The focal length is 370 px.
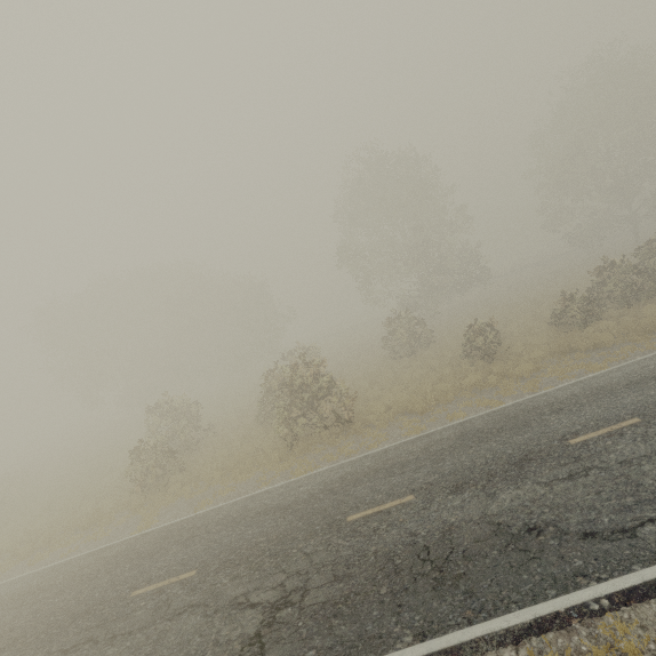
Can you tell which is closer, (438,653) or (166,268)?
(438,653)

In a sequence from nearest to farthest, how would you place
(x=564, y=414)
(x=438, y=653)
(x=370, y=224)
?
(x=438, y=653) < (x=564, y=414) < (x=370, y=224)

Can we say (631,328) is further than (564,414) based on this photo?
Yes

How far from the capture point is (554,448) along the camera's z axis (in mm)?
9053

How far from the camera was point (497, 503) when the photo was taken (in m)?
7.95

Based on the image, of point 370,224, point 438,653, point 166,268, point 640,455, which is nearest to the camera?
point 438,653

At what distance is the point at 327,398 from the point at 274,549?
24.9 ft

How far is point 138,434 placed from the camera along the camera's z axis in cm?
3218

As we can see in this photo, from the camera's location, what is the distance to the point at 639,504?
21.8ft

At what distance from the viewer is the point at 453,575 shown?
6.66 metres

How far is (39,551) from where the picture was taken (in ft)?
50.8

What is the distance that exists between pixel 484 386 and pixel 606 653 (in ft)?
36.2

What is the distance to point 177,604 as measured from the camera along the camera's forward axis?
8574 millimetres

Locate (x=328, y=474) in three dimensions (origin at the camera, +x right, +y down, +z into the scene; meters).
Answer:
(0.02, 4.87, 12.28)

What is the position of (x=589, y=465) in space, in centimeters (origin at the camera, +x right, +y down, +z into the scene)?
(571, 301, 804)

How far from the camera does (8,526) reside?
64.3 feet
